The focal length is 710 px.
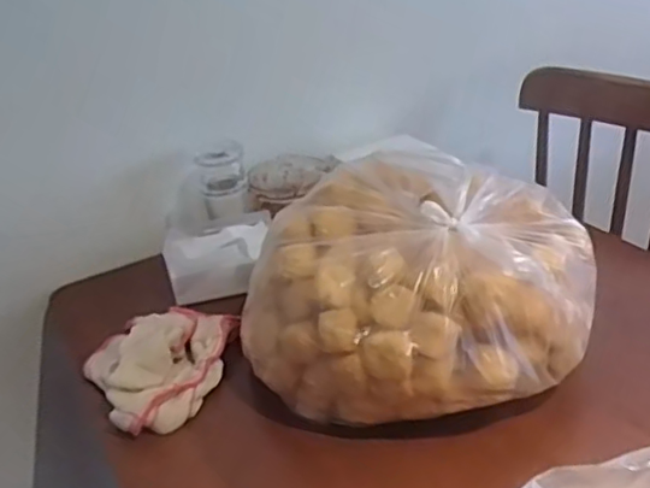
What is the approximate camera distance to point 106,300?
899 millimetres

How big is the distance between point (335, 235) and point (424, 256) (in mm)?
85

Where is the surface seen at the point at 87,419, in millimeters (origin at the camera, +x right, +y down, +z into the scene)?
(-308, 228, 932)

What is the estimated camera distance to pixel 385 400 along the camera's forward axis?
1.820ft

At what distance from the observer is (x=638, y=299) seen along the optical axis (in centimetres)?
69.4

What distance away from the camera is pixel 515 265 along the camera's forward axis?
20.64 inches

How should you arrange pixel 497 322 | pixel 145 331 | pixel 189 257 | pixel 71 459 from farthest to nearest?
pixel 71 459 > pixel 189 257 > pixel 145 331 > pixel 497 322

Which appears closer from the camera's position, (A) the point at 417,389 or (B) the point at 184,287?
(A) the point at 417,389

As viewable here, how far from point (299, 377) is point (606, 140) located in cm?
61.6

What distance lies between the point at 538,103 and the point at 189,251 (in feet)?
1.78

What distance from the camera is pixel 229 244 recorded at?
76.3cm

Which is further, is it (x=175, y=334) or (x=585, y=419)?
(x=175, y=334)

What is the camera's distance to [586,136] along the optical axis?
0.98 meters

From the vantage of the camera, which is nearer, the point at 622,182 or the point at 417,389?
the point at 417,389

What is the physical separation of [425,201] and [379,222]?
0.140 ft

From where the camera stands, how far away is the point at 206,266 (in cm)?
77.8

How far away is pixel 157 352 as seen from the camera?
656 mm

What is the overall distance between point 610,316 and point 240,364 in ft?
1.19

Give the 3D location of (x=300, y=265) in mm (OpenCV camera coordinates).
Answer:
(-19, 17, 555)

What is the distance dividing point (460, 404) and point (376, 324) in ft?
0.32

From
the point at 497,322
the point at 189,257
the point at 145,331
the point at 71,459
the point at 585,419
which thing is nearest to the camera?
the point at 497,322

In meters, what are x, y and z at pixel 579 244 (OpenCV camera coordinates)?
(0.220, 0.000, 0.606)

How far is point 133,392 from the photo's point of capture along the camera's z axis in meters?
0.62
